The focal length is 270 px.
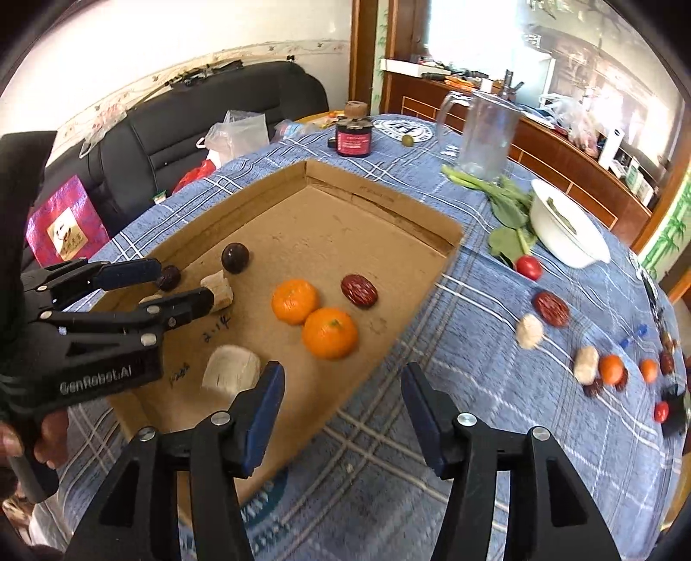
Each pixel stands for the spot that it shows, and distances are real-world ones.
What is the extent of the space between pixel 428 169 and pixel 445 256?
0.635 feet

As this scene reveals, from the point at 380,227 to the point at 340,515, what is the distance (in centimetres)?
25.8

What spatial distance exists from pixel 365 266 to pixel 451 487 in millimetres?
193

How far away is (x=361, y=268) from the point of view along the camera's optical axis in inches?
9.24

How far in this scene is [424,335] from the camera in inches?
7.85

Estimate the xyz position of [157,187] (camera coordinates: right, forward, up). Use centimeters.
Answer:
(-70.6, 77.3, 42.1)

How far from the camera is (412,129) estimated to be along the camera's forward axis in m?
0.450

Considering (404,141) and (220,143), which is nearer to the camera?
(404,141)

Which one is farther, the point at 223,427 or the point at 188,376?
the point at 188,376

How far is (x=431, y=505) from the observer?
125 mm

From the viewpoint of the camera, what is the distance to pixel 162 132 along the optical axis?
27.13 inches

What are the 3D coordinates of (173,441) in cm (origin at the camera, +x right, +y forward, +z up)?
(-5.4, 6.3, -4.6)

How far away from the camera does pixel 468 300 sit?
0.220m

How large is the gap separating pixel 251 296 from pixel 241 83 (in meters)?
1.114

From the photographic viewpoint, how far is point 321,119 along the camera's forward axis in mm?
1005

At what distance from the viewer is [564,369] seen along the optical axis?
0.178m

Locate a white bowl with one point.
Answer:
[569,233]

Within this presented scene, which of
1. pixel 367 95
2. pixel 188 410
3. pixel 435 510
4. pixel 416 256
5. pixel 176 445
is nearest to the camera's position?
pixel 176 445
